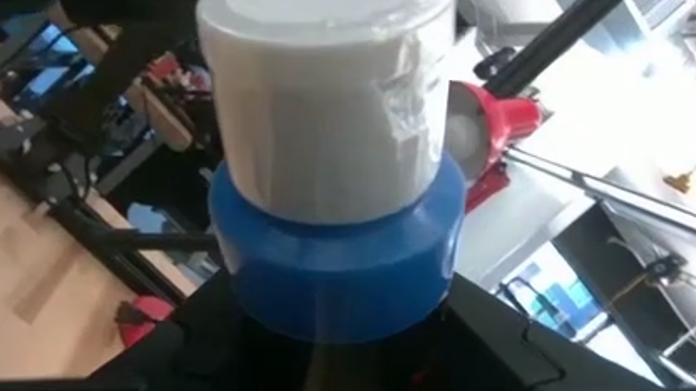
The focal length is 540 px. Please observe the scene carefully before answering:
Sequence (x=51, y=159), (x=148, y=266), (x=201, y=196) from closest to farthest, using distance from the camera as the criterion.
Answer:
(x=51, y=159), (x=148, y=266), (x=201, y=196)

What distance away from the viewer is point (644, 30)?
283.6 centimetres

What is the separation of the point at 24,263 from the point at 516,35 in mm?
4673

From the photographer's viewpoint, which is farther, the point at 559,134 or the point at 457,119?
the point at 559,134

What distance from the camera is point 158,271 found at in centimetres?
79.5

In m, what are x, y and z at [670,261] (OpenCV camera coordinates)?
(3.025, 0.617, 5.451)

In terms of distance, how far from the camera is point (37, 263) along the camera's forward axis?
591 millimetres

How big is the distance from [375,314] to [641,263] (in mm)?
6085

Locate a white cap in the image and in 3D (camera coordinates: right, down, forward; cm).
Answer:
[325, 17], at (-0.2, -1.8, 5.4)

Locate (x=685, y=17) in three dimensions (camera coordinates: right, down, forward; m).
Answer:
(1.714, -0.916, 2.895)

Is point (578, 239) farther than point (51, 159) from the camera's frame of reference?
Yes

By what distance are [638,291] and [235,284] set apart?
6046 mm

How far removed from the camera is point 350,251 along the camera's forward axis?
0.065 meters

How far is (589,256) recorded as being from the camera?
524.9cm

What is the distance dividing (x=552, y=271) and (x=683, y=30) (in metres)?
2.562

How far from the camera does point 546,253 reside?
510.3cm

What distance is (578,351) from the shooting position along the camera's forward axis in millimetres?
70

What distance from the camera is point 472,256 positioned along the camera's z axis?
4.804 m
